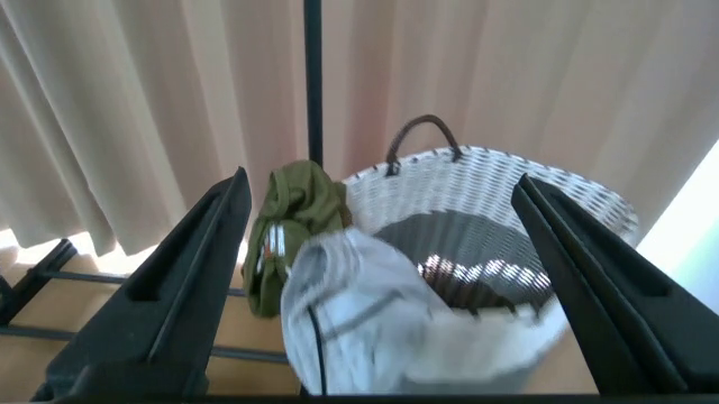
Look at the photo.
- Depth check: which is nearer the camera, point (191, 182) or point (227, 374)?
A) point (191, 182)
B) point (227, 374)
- B
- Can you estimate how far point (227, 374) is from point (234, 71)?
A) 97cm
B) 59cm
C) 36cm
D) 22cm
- B
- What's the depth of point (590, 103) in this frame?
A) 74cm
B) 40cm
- A
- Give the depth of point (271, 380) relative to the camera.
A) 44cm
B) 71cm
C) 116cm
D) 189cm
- B
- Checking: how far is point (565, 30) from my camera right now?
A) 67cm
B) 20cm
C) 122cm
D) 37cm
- A
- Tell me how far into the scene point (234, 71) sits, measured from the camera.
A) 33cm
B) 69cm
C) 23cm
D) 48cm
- B
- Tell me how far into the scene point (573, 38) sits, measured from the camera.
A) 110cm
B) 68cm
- B
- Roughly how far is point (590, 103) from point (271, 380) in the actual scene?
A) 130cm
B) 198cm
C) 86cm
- C
